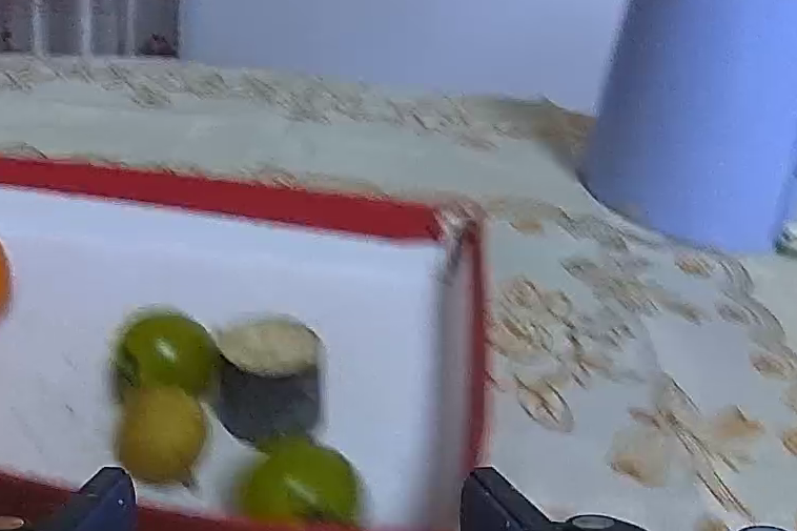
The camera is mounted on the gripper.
Prompt: If the robot turns its camera a little to the right, does the dark stub move toward the middle of the view?
Response: No

Prompt: Sorting detections by x ascending, would the small yellow fruit near (162, 432) come before or after an object sitting exactly at the image centre?
Response: Before

Prompt: If someone denied that the dark stub is nearer the camera than the blue kettle, would they be right or wrong?
Response: Wrong

Prompt: If the image is cropped to the columns between its left edge and the blue kettle's center, is the dark stub's center inside the crop?
Response: Yes

Prompt: Explaining to a person looking back at the camera: is the small yellow fruit near (162, 432) on their right or left relative to the blue kettle?
Response: Right

Prompt: Scanning this photo from bottom to top, which of the dark stub or the blue kettle do you reach last?
Response: The blue kettle

